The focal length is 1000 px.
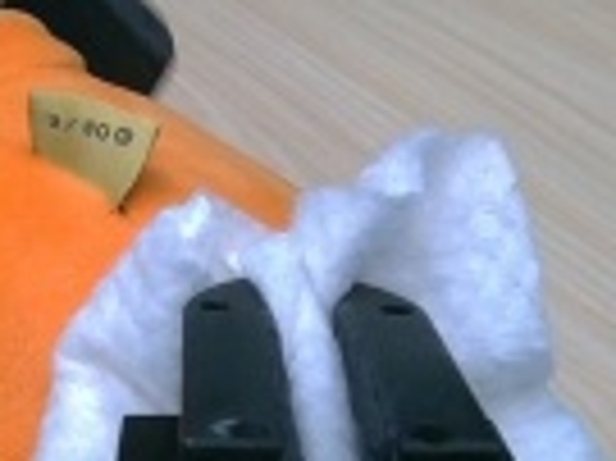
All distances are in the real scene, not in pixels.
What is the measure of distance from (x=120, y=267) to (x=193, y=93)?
0.25 metres

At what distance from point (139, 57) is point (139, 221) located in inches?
3.02

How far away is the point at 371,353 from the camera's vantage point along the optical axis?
8.9 centimetres

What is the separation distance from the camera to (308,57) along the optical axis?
0.38 m

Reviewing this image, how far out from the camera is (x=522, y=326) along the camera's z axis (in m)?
0.11

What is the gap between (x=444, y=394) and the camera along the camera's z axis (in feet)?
0.27

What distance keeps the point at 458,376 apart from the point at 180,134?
2.97 inches

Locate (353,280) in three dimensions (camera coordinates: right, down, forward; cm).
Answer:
(0.5, 0.6, 11.4)

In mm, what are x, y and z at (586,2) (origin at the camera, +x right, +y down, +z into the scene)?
(112, -93, 428)

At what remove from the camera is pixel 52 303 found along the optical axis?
109 mm

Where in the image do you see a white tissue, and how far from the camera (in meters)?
(440, 221), 0.127 meters

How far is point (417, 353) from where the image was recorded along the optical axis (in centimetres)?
8.9

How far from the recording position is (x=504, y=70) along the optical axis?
37.9 centimetres

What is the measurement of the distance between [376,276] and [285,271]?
16mm

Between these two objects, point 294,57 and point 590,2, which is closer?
point 294,57

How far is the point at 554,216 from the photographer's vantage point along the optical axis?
31.4 cm

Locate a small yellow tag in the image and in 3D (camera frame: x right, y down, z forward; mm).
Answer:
(88, 148), at (-29, -11, 129)
